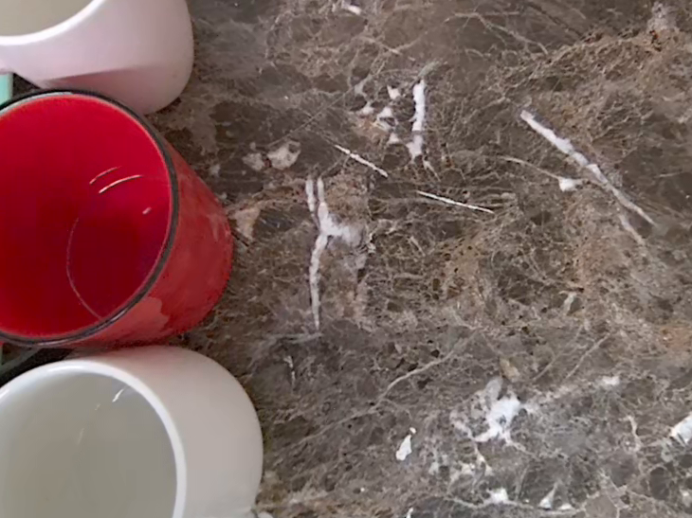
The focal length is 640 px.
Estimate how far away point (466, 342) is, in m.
0.31
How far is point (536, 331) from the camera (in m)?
0.31
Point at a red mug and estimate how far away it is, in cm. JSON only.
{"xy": [80, 228], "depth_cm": 29.3}
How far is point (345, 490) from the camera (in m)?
0.29
